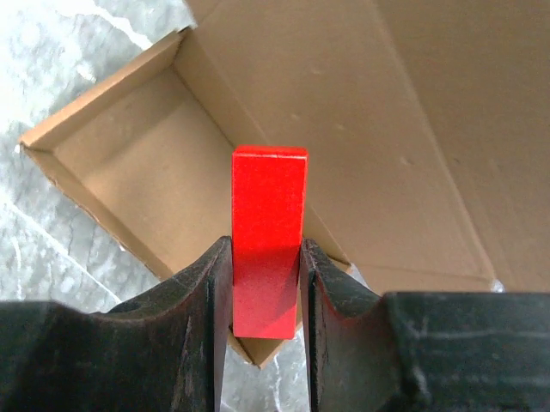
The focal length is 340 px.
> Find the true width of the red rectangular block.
0.027 meters.
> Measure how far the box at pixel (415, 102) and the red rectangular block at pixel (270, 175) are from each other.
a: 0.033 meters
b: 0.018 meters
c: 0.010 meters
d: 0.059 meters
d
